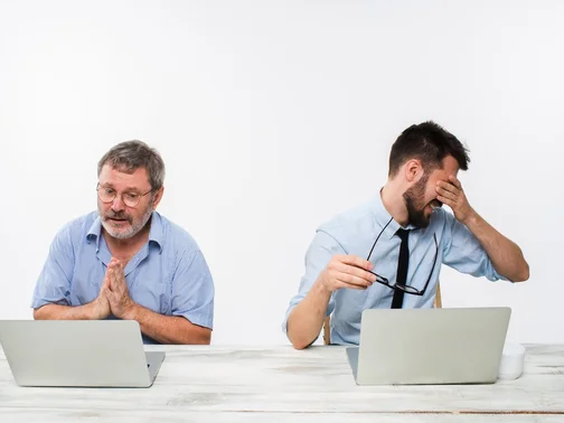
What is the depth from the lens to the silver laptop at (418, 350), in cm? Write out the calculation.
Edges: (346, 347), (503, 347)
Actual size across the view ≈ 36.0 cm
Size in the image = 503 − 346 = 157 px
Focal length ≈ 630 px
Distance from the camera = focal length × actual size / size in the image = 630 × 36.0 / 157 = 144.5 cm
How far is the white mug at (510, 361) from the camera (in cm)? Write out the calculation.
Edges: (513, 342), (509, 380)
Actual size across the view ≈ 9.1 cm
Size in the image = √((513 − 509)² + (380 − 342)²) = 38 px
Distance from the camera = focal length × actual size / size in the image = 630 × 9.1 / 38 = 150.9 cm
